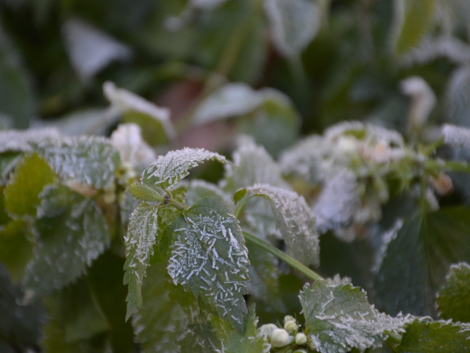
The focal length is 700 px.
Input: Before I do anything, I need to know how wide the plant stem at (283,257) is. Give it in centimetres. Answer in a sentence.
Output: The width across the plant stem at (283,257) works out to 0.3cm.
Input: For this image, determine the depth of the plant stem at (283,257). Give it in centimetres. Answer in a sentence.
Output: In camera coordinates, the plant stem at (283,257) has a depth of 26.9cm.
